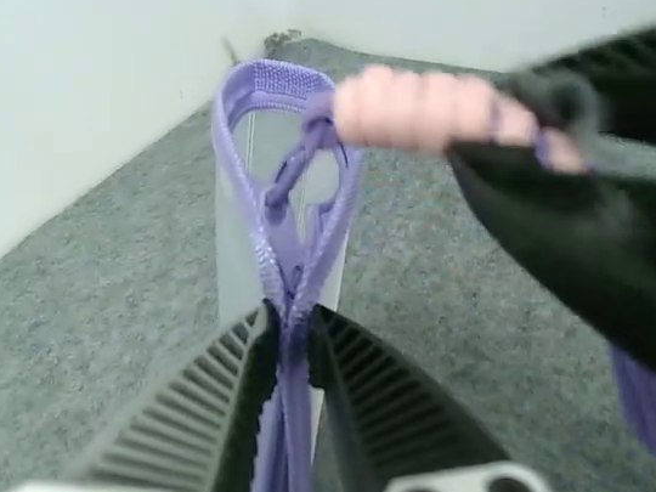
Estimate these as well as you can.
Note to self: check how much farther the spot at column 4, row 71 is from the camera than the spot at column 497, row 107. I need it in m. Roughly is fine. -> 0.33
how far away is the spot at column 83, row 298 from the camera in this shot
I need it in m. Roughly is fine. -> 0.42
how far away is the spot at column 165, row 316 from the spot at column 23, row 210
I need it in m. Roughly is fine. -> 0.19
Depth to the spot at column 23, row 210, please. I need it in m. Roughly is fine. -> 0.48
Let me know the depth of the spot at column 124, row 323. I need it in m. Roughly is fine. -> 0.39
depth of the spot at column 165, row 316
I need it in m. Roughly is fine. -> 0.39
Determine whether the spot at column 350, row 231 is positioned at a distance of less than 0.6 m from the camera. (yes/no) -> yes
